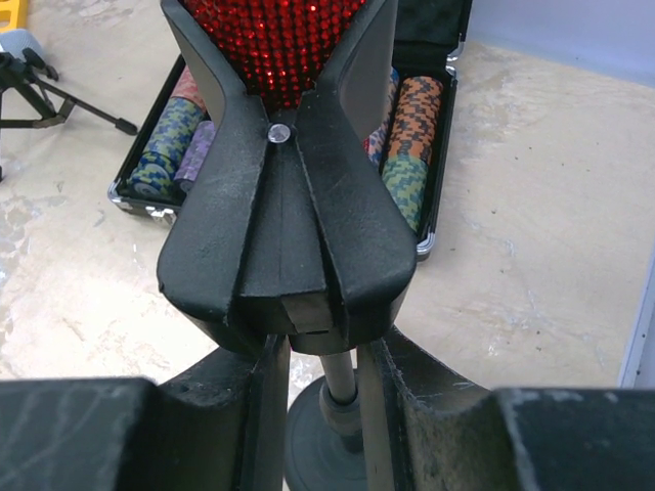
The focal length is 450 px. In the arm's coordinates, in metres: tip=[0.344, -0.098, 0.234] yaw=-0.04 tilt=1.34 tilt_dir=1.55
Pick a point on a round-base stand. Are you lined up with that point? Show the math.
Round-base stand: pixel (324, 467)
Spot straight below the gripper: (322, 330)
Gap right in the image ≈ -0.022 m
Gap up in the image ≈ -0.028 m
Image right, in the arm's axes = (cos(yaw), sin(yaw)) = (cos(-0.04), sin(-0.04)) = (0.999, -0.040)
Image up, in the arm's axes = (-sin(yaw), cos(yaw)) = (0.040, 0.999)
Move = gap right * image right + gap up * image up = -0.022 * (0.999, -0.040) + (-0.028) * (0.040, 0.999) = (-0.023, -0.027) m
New position = tip + move = (0.344, -0.098) + (-0.023, -0.027) = (0.321, -0.125) m
Distance to move = sqrt((-0.023)^2 + (-0.027)^2) = 0.035 m
Lined up (within 0.02 m)? 0.035 >= 0.02, so no
